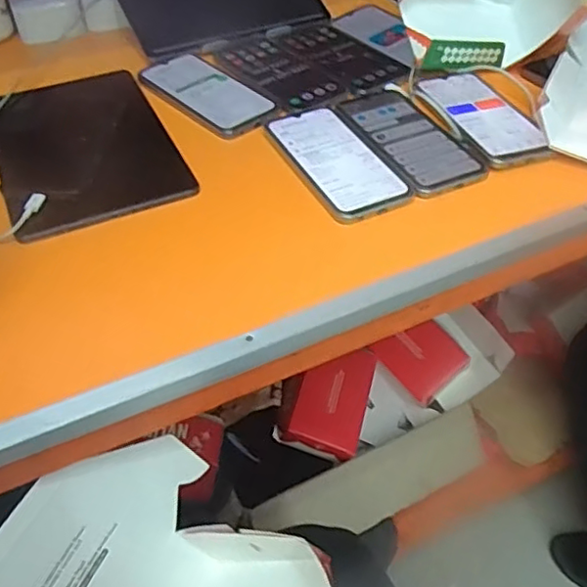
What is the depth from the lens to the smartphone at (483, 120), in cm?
63.4
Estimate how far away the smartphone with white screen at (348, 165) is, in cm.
58.2
